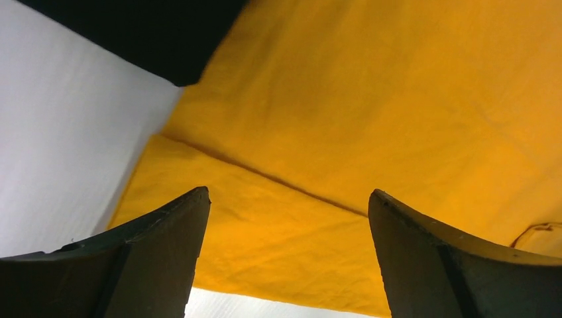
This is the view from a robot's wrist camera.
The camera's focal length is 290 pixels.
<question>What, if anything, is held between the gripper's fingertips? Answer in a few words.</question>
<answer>Nothing is held</answer>
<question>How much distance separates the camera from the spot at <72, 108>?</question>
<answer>5.6 inches</answer>
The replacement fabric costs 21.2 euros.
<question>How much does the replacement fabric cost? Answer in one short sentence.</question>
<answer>The replacement fabric costs 21.2 euros.</answer>
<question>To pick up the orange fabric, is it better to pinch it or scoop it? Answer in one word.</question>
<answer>Pinch</answer>
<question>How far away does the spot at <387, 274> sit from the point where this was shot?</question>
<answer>4.7 inches</answer>
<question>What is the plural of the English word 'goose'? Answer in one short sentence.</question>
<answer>The plural of 'goose' is 'geese'.</answer>
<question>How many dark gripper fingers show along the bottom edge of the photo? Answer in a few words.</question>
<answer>Two gripper fingers</answer>
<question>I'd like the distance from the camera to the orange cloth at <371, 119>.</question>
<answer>7.5 inches</answer>
